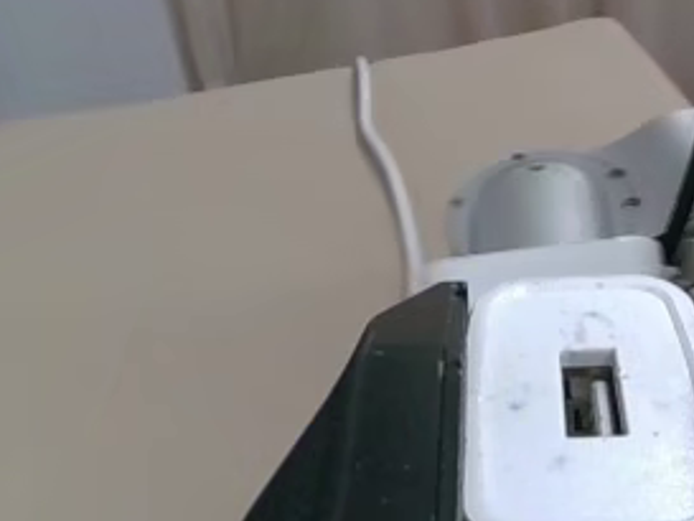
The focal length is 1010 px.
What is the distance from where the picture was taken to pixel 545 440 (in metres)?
0.079

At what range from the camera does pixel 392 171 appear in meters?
0.507

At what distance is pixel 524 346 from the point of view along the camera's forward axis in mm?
89

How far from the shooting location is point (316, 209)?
0.491 metres

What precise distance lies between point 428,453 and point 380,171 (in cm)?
44.7

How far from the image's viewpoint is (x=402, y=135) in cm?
55.3

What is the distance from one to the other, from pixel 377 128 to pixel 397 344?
0.490 m

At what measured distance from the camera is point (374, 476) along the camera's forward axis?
7.0 centimetres

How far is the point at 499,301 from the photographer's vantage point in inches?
3.77

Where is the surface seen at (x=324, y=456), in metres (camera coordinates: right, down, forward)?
(-0.002, 0.014, 0.073)

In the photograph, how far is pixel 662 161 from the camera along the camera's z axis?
0.292 m

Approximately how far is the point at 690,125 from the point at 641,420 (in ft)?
0.770

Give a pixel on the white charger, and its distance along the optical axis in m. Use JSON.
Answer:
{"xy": [593, 446], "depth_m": 0.078}

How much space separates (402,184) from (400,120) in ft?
0.287

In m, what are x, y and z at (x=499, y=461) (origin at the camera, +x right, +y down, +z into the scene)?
(0.012, 0.016, 0.078)
